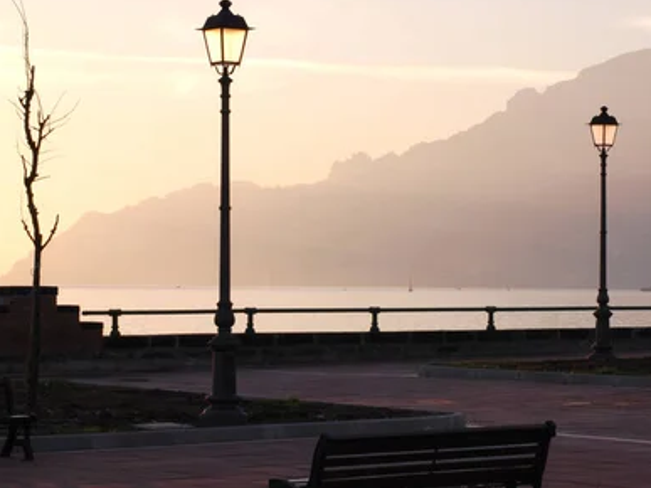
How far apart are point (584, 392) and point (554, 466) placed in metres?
12.0

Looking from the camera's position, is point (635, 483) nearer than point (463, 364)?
Yes

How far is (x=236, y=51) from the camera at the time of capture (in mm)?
22912

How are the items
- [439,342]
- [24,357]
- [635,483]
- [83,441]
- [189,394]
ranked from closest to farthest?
[635,483]
[83,441]
[189,394]
[24,357]
[439,342]

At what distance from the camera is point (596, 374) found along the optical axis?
32104mm

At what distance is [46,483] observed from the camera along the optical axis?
16642 millimetres

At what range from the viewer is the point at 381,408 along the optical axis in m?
24.9

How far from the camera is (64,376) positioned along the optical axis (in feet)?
117

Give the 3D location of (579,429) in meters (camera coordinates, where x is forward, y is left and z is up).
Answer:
(22.58, -3.18, -2.33)

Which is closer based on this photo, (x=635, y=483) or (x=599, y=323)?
(x=635, y=483)

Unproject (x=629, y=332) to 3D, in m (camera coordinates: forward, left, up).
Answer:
(47.16, -7.98, -2.31)

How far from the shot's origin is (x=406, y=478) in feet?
42.0

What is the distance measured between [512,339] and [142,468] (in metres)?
27.4

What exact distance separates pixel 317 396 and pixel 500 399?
2942 millimetres

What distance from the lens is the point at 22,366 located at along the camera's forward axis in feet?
119

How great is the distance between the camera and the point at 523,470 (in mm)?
13644

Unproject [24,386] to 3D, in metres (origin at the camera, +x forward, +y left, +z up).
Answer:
(29.32, 4.85, -2.29)

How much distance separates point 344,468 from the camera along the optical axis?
13393 millimetres

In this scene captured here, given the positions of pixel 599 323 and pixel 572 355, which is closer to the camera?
pixel 599 323

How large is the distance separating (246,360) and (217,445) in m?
19.4

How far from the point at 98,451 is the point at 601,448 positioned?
554 cm

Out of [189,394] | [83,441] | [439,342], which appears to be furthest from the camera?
[439,342]

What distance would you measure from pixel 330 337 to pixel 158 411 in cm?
1825
